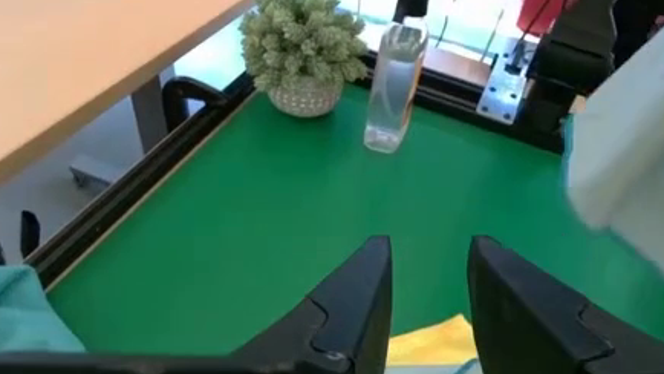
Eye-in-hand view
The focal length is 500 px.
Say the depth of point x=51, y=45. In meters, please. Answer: 0.647 meters or so.
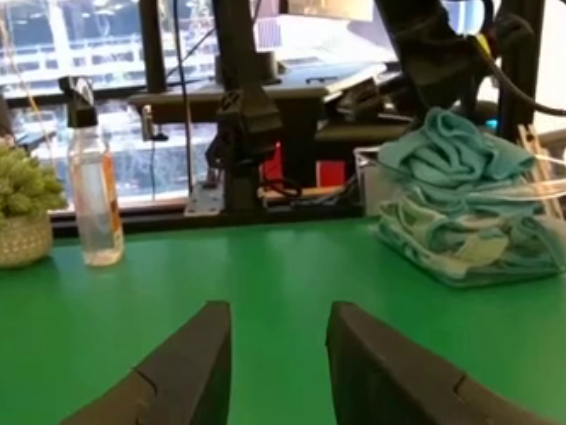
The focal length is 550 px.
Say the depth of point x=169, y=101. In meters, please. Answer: 1.187 meters or so.
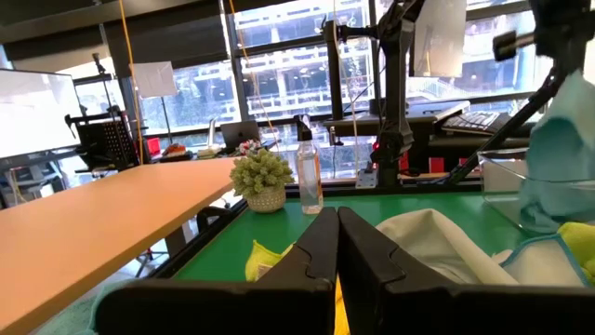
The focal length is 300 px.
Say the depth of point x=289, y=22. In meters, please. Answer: 3.378 meters or so.
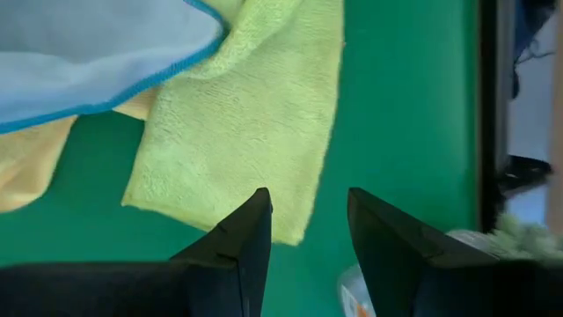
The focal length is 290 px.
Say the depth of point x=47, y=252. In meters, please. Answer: 0.196 meters or so.
